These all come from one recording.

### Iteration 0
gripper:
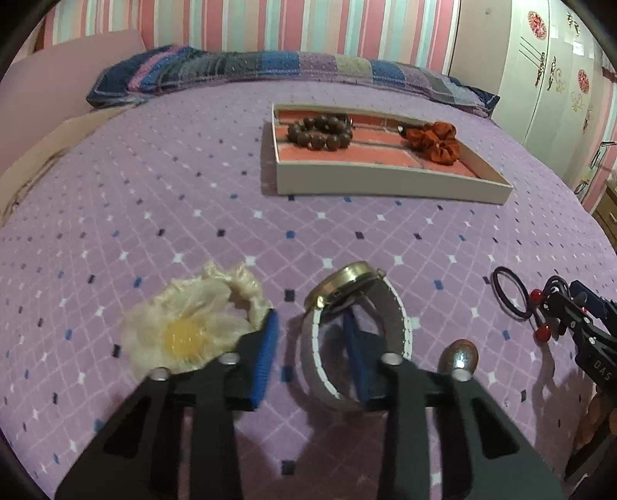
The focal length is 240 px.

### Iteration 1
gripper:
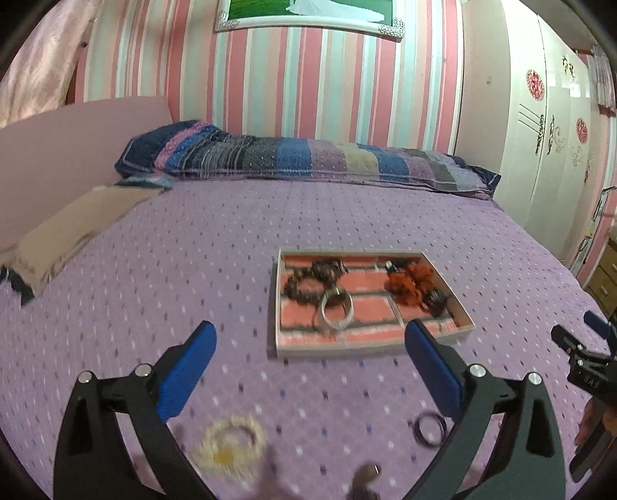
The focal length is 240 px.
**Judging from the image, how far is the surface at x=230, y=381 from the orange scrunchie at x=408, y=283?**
~33.5 centimetres

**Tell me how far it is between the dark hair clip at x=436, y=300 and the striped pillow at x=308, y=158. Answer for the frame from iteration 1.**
~88.9 centimetres

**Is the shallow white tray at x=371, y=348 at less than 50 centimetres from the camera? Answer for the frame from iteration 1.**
yes

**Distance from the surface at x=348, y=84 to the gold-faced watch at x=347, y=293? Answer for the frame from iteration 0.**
~101.7 centimetres

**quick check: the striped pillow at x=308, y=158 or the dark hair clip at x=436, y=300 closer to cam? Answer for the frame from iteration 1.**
the dark hair clip

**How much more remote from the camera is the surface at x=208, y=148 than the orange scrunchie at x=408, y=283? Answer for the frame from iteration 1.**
~72.8 centimetres

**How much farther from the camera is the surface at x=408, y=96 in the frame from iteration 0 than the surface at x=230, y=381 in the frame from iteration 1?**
54.5 centimetres

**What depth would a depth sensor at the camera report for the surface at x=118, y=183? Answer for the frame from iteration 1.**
~88.3 centimetres

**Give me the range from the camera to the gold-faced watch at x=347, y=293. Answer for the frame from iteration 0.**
~11.8 centimetres

